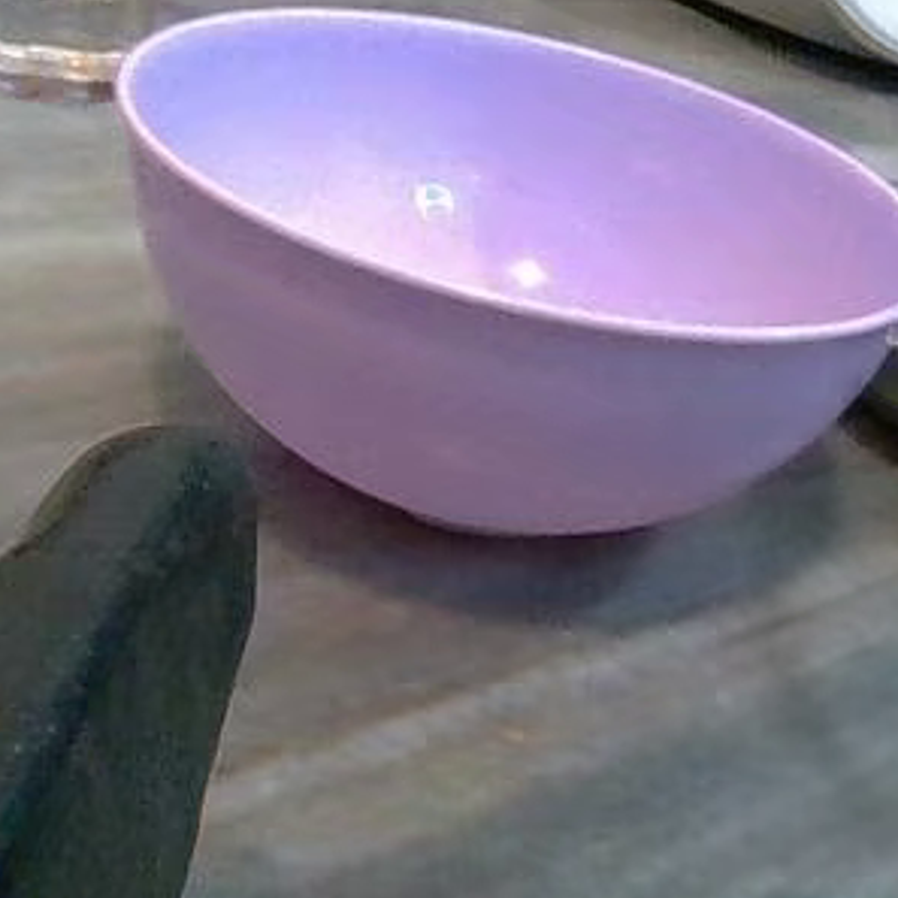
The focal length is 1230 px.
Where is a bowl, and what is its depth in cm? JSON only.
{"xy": [615, 258], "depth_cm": 26.9}
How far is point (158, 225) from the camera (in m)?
0.184
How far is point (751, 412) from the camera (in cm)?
17.7
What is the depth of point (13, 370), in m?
0.227
